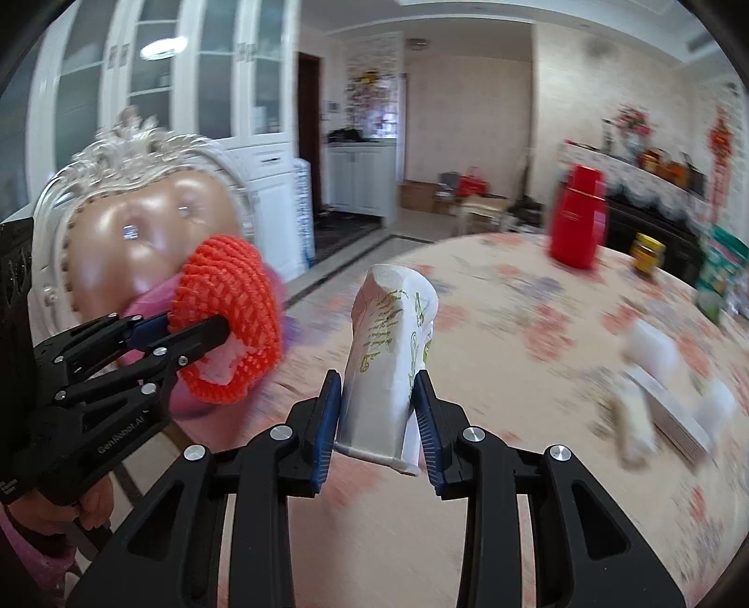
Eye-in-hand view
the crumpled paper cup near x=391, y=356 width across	2.8 cm.
